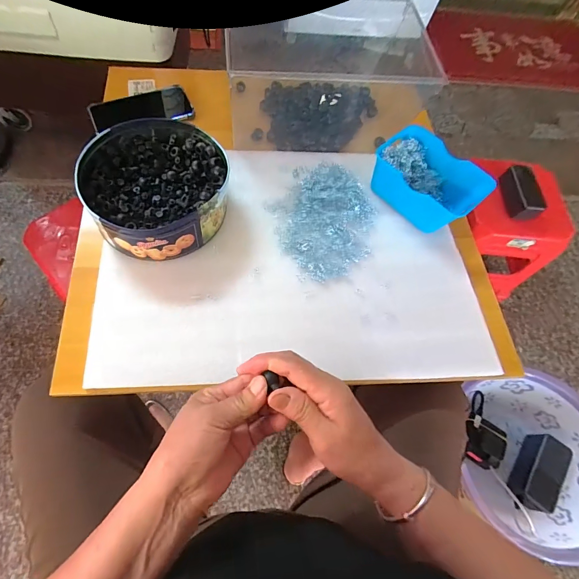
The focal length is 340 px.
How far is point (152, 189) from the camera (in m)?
0.44
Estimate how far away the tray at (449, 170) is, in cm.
50.5
